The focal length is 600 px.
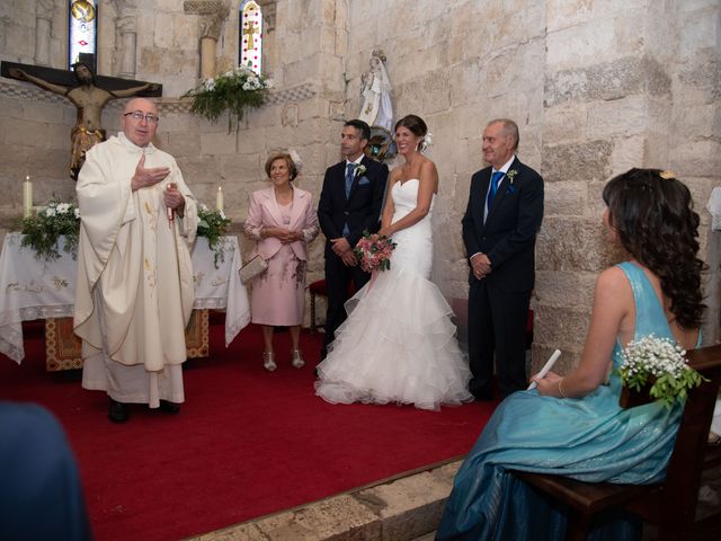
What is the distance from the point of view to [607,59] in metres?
3.72

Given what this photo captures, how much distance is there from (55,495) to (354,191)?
174 inches

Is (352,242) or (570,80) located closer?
(570,80)

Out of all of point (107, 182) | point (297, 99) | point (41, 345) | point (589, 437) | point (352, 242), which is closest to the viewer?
point (589, 437)

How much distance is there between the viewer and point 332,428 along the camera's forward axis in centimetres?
352

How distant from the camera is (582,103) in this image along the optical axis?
386cm

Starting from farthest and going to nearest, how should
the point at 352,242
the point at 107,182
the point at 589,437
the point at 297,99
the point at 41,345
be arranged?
the point at 297,99
the point at 41,345
the point at 352,242
the point at 107,182
the point at 589,437

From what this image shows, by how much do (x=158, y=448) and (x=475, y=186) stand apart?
8.80ft

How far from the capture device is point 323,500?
8.52ft

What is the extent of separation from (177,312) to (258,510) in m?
1.55

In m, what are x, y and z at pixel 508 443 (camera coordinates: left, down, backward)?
(-0.50, 0.59, -2.04)

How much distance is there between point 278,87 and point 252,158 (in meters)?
0.97

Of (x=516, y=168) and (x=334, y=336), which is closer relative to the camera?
(x=516, y=168)

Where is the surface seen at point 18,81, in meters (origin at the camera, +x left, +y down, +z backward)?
(4.34, -2.40, -7.66)

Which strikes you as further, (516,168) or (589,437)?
(516,168)

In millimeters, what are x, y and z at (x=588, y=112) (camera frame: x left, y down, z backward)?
(-1451, -1006, -3836)

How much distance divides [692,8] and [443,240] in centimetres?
220

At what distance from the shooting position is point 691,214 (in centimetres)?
203

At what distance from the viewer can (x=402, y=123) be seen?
4.43 metres

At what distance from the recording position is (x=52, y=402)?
3971mm

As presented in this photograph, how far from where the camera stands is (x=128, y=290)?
3.49m

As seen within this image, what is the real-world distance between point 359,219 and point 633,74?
2240 millimetres

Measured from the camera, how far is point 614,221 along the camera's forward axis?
2094 millimetres
